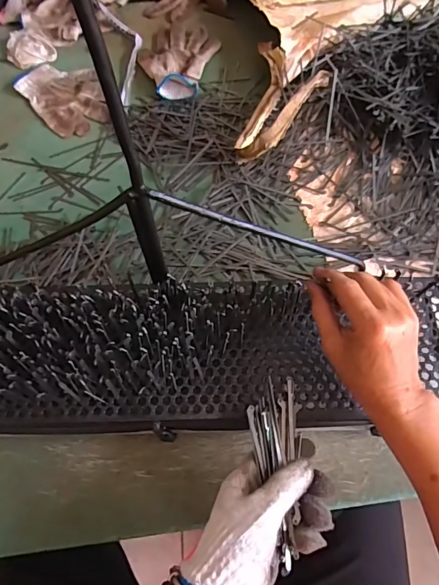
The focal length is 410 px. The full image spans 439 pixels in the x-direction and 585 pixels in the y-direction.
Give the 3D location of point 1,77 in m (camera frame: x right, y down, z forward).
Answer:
(-0.384, -0.380, 0.728)

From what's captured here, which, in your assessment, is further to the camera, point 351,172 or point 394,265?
point 351,172

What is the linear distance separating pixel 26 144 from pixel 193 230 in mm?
325

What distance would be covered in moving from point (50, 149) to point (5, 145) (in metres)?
0.08

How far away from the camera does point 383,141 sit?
0.62 m

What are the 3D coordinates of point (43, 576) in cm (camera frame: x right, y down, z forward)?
(-21.7, 35.1, 50.8)

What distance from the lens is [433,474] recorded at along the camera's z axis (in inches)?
11.65

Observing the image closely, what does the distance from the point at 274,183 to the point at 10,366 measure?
42.5cm

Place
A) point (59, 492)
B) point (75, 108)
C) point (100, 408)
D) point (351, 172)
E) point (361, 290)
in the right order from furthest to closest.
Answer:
point (75, 108), point (351, 172), point (59, 492), point (100, 408), point (361, 290)

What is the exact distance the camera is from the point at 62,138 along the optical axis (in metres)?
0.67

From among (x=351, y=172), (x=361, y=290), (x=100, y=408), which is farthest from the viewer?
(x=351, y=172)

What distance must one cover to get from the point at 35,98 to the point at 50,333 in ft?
1.68

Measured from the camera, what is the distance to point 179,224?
581mm

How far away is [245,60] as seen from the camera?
0.73m

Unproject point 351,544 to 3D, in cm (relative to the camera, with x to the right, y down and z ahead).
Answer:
(14.9, 28.6, 46.6)

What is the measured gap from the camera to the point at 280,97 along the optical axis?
655 mm

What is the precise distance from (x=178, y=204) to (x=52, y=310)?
0.537 ft

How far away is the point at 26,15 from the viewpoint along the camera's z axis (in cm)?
78.1

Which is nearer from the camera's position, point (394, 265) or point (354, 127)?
point (394, 265)

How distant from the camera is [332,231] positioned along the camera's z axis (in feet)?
1.86

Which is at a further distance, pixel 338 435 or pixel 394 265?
pixel 394 265

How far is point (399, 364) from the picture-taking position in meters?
0.31

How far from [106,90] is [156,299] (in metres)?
0.20
